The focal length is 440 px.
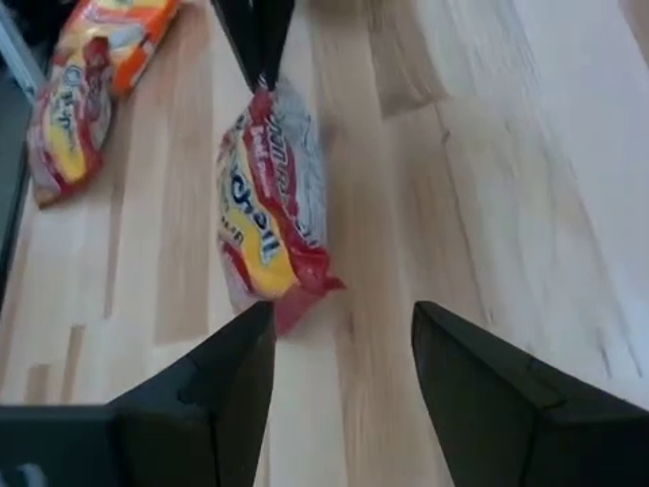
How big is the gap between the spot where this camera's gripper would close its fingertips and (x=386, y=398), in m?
0.12

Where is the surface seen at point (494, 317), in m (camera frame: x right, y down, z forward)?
(0.080, 0.035, 0.210)

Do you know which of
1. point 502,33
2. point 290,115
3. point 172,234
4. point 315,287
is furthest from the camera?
point 172,234

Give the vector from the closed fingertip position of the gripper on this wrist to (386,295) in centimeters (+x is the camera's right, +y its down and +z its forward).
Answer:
(2.7, 0.9, 12.6)

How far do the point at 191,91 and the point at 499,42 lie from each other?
0.24 meters

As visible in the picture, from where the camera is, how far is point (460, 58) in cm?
26.5

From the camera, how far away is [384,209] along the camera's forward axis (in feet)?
0.83

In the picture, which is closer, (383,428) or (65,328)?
(383,428)

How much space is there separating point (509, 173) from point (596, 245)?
0.178 feet

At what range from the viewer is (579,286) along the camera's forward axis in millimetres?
200

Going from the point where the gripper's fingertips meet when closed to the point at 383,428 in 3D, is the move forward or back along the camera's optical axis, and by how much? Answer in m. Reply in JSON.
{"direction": "forward", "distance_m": 0.104}

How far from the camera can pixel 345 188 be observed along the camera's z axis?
0.27 m

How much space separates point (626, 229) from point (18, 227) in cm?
48.0

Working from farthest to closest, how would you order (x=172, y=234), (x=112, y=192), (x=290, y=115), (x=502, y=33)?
(x=112, y=192) → (x=172, y=234) → (x=502, y=33) → (x=290, y=115)

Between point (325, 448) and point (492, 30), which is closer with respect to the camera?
point (325, 448)

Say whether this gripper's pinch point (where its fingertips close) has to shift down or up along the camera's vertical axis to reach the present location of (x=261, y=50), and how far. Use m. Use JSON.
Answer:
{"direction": "up", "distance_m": 0.103}

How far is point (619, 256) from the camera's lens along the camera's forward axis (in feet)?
0.65

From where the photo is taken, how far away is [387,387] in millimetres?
220

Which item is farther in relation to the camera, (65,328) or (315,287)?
(65,328)

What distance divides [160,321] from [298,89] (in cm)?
18.9

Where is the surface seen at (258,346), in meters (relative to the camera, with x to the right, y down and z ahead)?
(-0.012, 0.019, 0.082)

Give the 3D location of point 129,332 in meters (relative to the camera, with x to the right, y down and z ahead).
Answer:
(-0.139, 0.063, 0.303)

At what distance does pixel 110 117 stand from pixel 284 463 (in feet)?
1.12

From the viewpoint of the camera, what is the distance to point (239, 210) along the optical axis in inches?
7.52

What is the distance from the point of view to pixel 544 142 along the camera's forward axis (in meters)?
0.23

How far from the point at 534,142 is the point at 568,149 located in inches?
0.64

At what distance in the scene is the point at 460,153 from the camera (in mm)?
245
